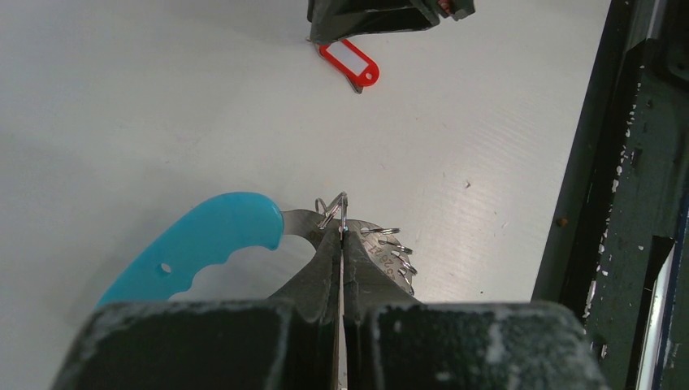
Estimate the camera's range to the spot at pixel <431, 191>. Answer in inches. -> 9.6 inches.
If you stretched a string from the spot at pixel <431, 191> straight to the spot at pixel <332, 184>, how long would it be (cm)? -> 6.9 centimetres.
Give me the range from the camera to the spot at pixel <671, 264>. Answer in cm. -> 25.8 centimetres.
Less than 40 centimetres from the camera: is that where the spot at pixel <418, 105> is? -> Yep.
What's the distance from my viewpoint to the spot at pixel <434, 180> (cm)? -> 24.6 centimetres.
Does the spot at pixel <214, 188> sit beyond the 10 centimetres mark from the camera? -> Yep.
